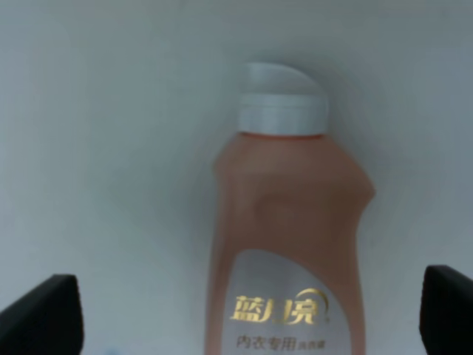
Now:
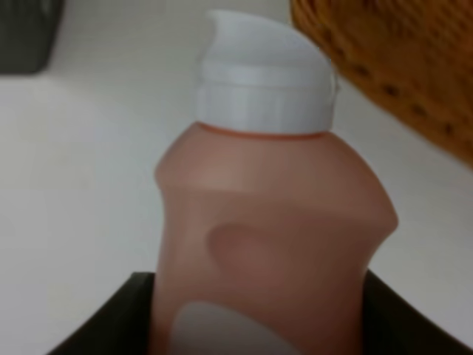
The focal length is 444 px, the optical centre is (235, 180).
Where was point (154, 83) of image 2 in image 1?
out of view
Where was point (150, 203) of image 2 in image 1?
out of view
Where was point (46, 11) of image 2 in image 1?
out of view
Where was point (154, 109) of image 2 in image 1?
out of view
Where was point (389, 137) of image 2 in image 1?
out of view
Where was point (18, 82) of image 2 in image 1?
out of view
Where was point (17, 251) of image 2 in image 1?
out of view
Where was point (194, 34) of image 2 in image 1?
out of view
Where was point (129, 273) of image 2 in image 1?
out of view
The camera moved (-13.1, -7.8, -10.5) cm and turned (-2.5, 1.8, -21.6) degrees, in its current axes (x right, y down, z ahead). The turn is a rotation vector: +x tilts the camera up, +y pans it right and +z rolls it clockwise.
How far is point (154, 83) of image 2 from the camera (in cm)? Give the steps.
Same point in image 1: out of view, so can't triangulate
Depth ≈ 24.4 cm
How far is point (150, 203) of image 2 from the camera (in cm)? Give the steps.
Same point in image 1: out of view, so can't triangulate
Depth ≈ 26.1 cm
